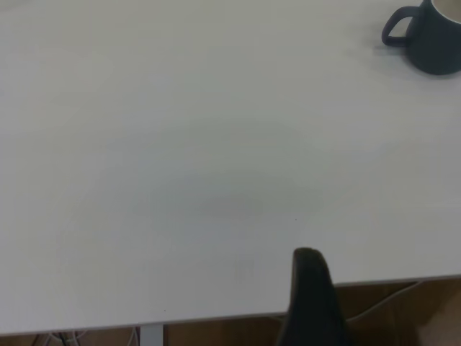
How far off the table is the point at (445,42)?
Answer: Around 5.9 cm.
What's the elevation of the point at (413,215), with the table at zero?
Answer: Around 0.0 cm.
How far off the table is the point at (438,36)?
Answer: Around 6.1 cm.
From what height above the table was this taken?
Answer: Around 46.8 cm.
